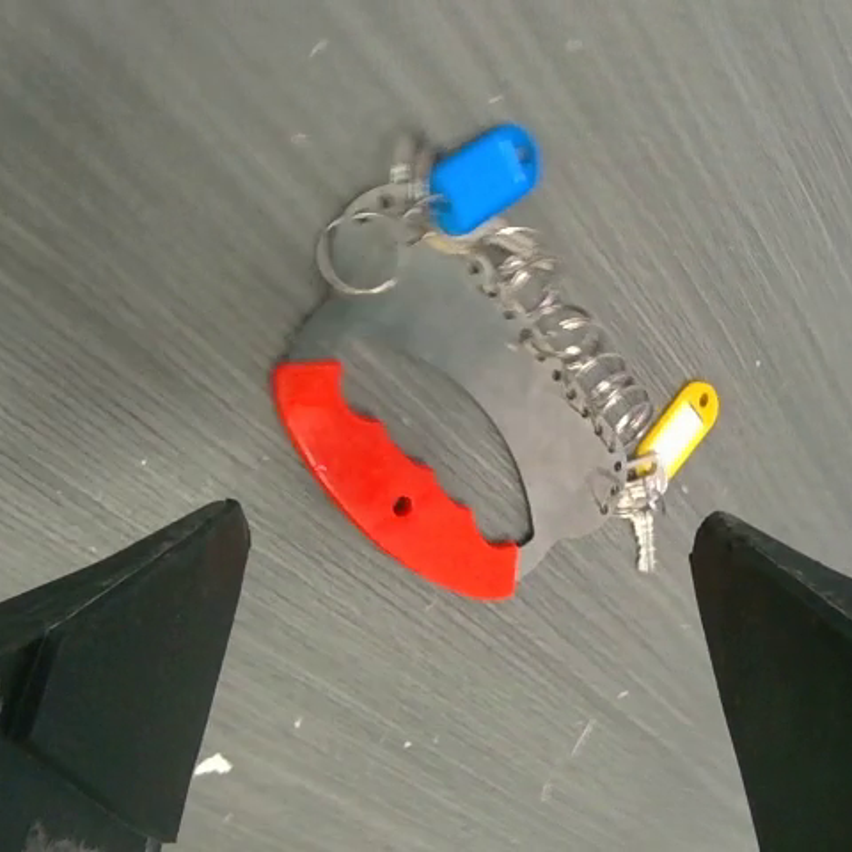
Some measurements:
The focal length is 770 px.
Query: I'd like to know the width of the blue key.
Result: 2.1 cm
